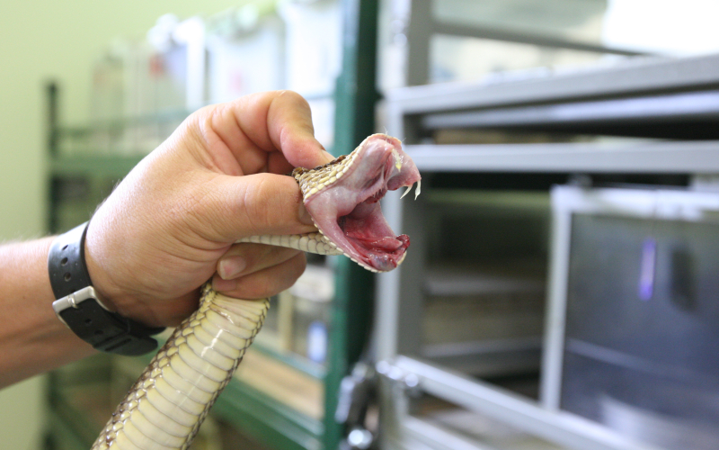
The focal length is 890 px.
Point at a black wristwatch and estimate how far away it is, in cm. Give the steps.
Position in the image: (89, 301)
Endpoints: (50, 246), (129, 355)
Apparent size = sqrt((129 - 50)**2 + (355 - 246)**2) = 135 px
Physical size ~ 6.0 cm
Distance = focal length * physical size / apparent size = 890 * 6.0 / 135 = 39.6 cm
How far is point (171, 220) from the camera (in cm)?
35.8
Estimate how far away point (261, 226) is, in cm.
33.6
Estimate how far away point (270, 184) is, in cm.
33.0
